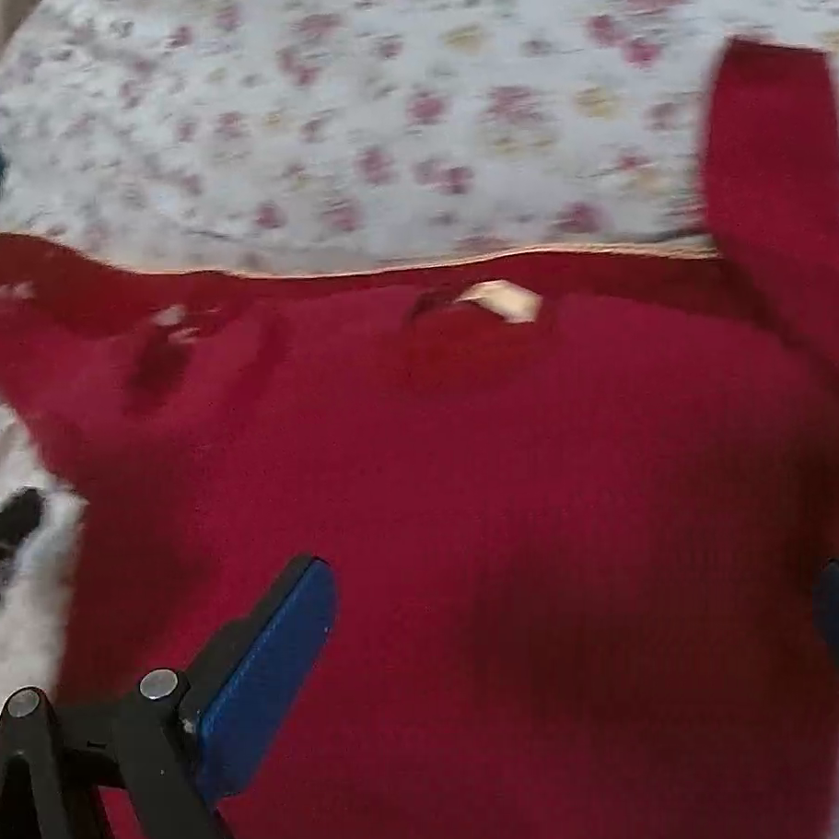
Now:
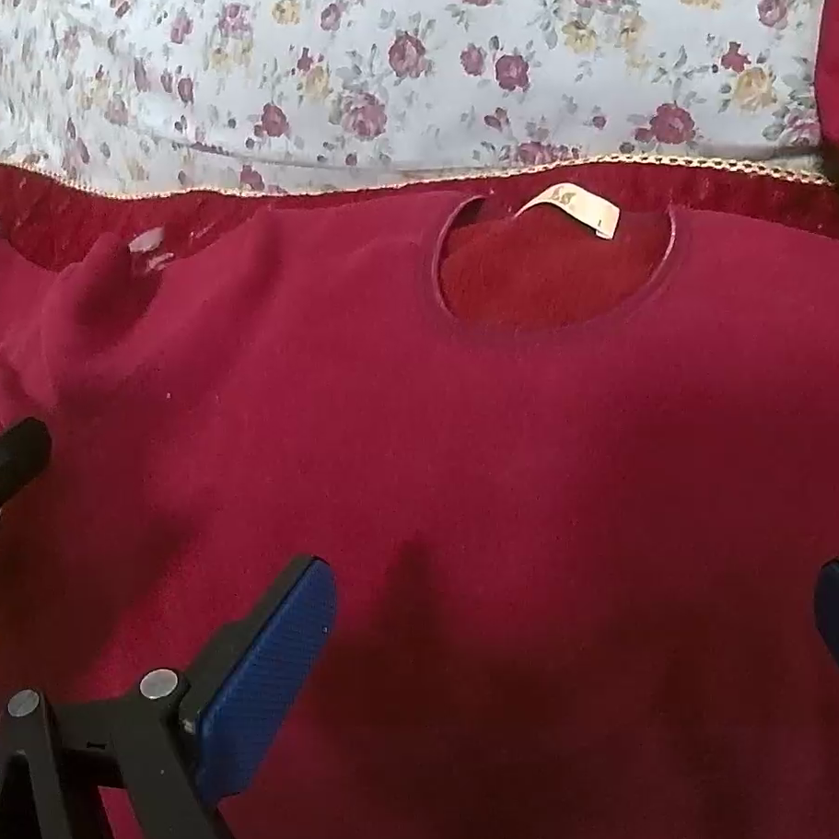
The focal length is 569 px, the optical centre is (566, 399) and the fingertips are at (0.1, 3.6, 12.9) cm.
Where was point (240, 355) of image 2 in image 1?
[253, 416]
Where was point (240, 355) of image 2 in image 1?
[254, 417]
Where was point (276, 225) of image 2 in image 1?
[280, 313]
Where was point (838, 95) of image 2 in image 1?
[716, 189]
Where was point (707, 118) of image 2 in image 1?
[610, 211]
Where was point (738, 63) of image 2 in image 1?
[636, 163]
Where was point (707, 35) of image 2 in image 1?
[610, 142]
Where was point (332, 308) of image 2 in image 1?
[324, 379]
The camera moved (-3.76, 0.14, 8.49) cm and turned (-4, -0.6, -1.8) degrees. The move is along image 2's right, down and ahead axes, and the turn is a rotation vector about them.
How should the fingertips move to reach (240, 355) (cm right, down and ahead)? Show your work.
Match in image 1: (253, 416)
Lens distortion: too large to triangulate
Depth ≈ 19.8 cm
Right of the camera ≈ -12.9 cm
Down from the camera ≈ -1.8 cm
From the fingertips = (right, down, depth) − fingertips = (-12.9, -1.8, 19.8) − (0.1, 3.6, 12.9) = (-13.0, -5.4, 6.9) cm
Between the fingers? no
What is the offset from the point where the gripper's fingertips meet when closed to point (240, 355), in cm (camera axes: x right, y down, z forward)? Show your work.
Match in image 1: (254, 417)
Lens distortion: too large to triangulate
Depth ≈ 19.8 cm
Right of the camera ≈ -12.9 cm
Down from the camera ≈ -1.7 cm
From the fingertips = (right, down, depth) − fingertips = (-12.9, -1.7, 19.8) − (0.1, 3.6, 12.9) = (-13.0, -5.3, 6.9) cm
Between the fingers? no
